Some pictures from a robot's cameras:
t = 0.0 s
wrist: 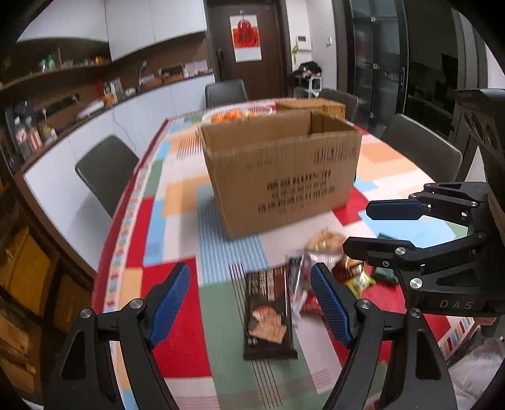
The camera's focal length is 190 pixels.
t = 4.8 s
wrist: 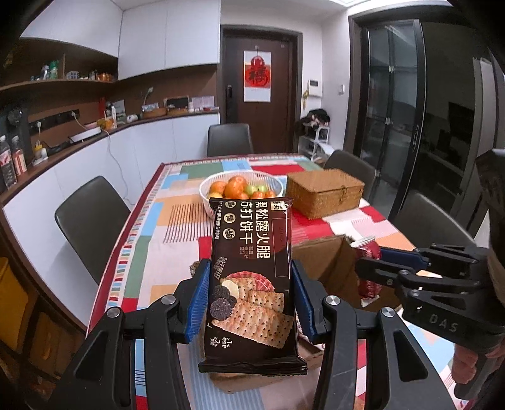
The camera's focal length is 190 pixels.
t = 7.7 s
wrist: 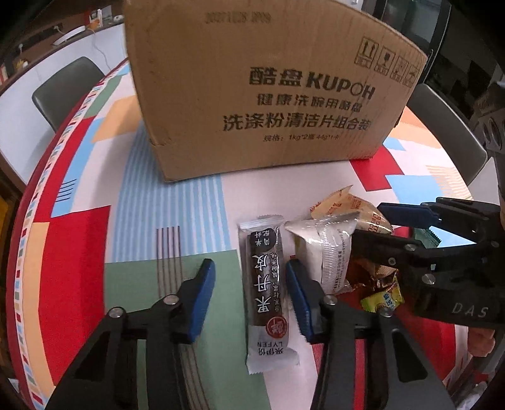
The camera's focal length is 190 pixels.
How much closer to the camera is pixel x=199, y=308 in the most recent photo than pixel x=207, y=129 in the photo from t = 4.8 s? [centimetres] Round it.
162

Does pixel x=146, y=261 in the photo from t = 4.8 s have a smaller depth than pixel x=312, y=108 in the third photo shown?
No

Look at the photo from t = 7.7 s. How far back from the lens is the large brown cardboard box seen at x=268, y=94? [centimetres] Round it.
10

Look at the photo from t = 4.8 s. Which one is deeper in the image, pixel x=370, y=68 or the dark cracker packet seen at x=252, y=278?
pixel x=370, y=68

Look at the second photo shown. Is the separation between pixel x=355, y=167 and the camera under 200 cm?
Yes

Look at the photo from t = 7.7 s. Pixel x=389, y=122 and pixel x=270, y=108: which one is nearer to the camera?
pixel x=270, y=108

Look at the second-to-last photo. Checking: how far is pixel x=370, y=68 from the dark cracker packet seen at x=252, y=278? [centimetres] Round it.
208

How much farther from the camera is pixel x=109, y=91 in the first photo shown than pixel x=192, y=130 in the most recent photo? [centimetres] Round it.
99

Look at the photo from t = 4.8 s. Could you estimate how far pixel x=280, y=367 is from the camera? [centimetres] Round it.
8

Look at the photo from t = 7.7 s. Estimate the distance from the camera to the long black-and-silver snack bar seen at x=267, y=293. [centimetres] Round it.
11

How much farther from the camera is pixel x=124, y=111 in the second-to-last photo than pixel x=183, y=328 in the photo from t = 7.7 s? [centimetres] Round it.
151

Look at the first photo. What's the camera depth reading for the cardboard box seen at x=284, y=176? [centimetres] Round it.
25

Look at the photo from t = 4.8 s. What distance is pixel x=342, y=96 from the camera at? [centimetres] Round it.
156

